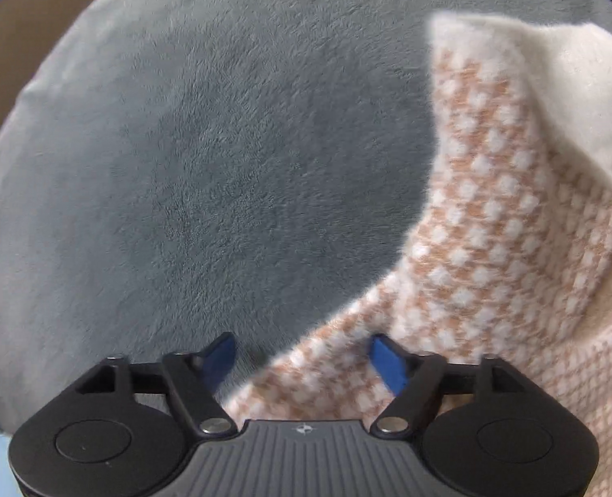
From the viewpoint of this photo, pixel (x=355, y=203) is 140mm away.
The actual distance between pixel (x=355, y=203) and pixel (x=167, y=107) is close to 126mm.
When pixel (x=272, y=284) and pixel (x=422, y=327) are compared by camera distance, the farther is pixel (x=272, y=284).
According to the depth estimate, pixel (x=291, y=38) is 141mm from the camera.
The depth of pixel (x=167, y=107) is 154mm.
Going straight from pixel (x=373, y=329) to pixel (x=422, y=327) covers 23mm.
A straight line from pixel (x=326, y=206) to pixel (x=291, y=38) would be 101mm long.
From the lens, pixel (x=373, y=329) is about 136mm away.
